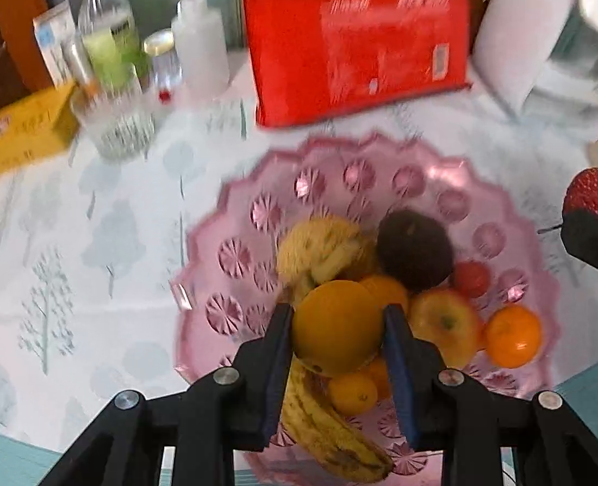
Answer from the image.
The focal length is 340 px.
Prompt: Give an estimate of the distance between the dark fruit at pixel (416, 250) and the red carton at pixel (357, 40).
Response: Roughly 22.1 centimetres

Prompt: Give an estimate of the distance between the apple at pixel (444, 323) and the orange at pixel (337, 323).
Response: Roughly 12.7 centimetres

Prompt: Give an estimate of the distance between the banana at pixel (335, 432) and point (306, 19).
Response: Roughly 32.3 centimetres

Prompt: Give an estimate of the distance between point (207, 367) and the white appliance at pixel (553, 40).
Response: Roughly 45.6 centimetres

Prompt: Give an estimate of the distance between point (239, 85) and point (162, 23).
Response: Roughly 15.7 centimetres

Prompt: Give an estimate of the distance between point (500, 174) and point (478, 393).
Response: Roughly 34.5 centimetres

